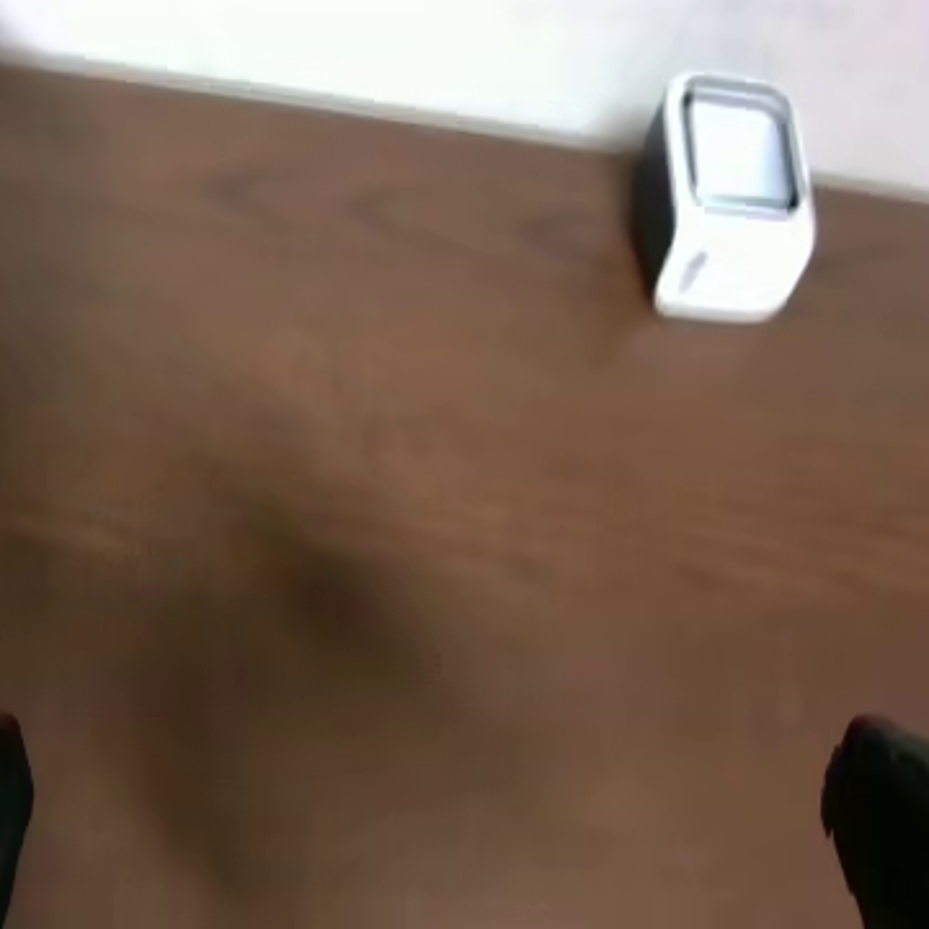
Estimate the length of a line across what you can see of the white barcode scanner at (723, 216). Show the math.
Physical span ≈ 13.7 cm
Endpoints: (723, 78), (723, 318)
Apparent span = 318 - 78 = 240 px
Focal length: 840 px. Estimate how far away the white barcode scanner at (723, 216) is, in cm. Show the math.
Distance from the camera = focal length * physical span / apparent span = 840 * 13.7 / 240 = 48.0 cm
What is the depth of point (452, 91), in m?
0.546
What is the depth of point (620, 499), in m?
0.418
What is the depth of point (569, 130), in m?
0.577
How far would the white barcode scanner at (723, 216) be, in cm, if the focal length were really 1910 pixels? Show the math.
Distance from the camera = focal length * physical span / apparent span = 1910 * 13.7 / 240 = 109.0 cm
